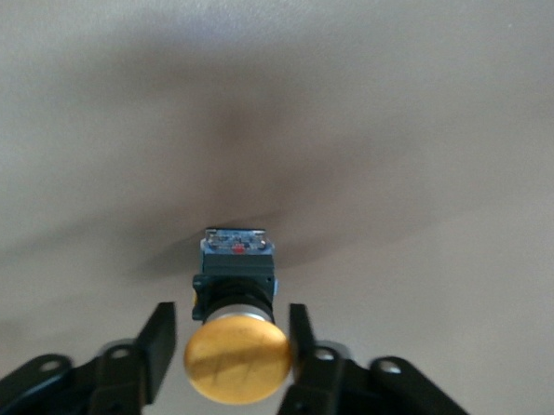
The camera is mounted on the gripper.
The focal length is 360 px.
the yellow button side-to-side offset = 4 millimetres right
